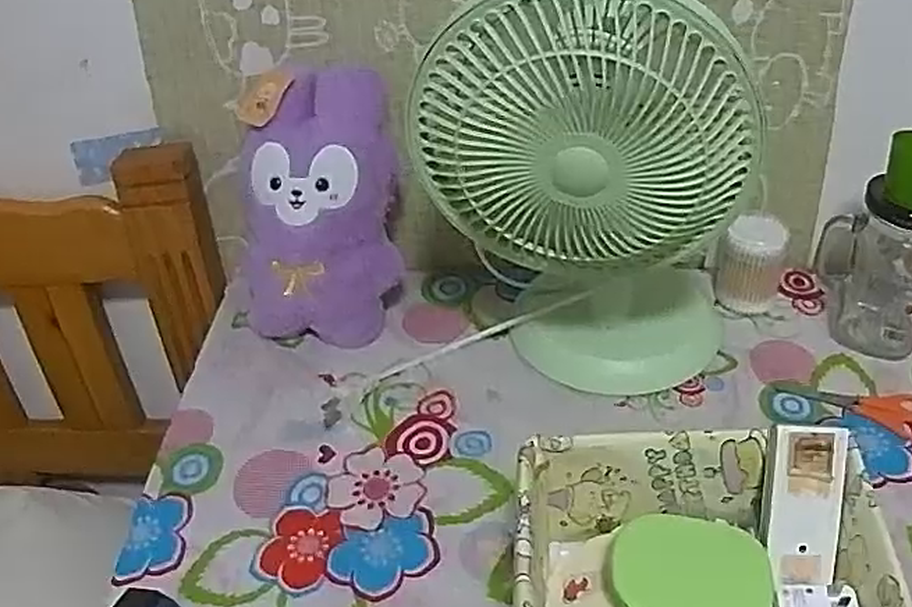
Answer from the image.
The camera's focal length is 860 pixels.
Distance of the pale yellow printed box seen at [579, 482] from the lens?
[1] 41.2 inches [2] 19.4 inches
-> 2
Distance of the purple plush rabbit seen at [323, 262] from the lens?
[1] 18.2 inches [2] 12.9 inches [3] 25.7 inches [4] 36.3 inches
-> 3
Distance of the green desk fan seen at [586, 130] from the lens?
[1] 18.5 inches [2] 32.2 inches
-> 1
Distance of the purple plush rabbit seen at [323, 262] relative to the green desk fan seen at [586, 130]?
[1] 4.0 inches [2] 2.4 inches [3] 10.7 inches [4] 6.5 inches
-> 3
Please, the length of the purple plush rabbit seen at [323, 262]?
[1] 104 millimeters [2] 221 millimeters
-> 2
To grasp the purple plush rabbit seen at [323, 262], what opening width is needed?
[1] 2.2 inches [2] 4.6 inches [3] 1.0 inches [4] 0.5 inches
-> 2
